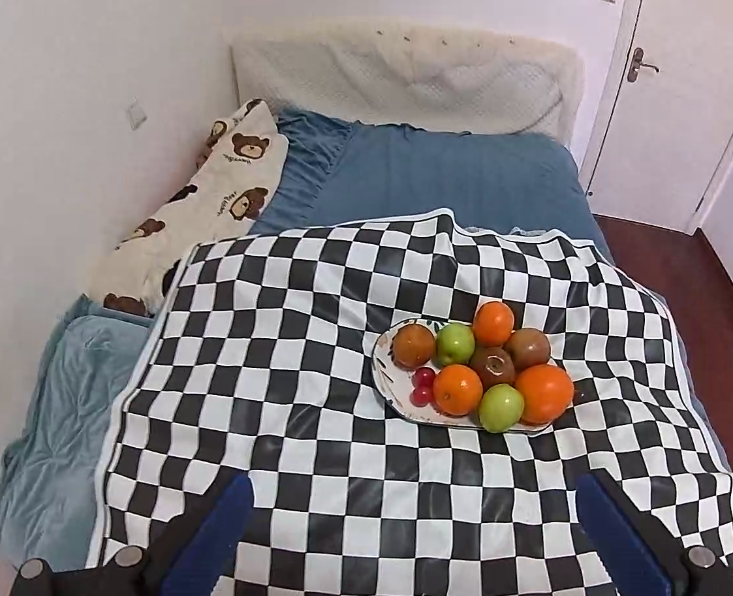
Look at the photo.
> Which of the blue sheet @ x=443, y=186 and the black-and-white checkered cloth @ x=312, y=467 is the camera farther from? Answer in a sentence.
Of the pair the blue sheet @ x=443, y=186 and the black-and-white checkered cloth @ x=312, y=467, the one farther out is the blue sheet.
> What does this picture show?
A plate of assorted round fruit sits on a black and white checkered cloth spread over a bed, with gripper fingers at the bottom edges of the view.
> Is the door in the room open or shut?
The door is shut.
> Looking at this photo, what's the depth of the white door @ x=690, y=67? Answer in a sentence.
The scene depth at the white door @ x=690, y=67 is 1.194m.
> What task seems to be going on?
A gripper appears to be getting ready to pick up or arrange fruit on a plate.
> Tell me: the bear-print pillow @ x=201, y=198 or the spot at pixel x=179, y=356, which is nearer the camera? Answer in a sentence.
The bear-print pillow @ x=201, y=198 and the spot at pixel x=179, y=356 differ in depth, and the closer of them is the spot at pixel x=179, y=356.
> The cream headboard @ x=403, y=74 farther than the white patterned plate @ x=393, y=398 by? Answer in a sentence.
The difference in camera distance, the cream headboard @ x=403, y=74 minus the white patterned plate @ x=393, y=398, is 1.055m.
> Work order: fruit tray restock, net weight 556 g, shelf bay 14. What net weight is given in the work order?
556 g
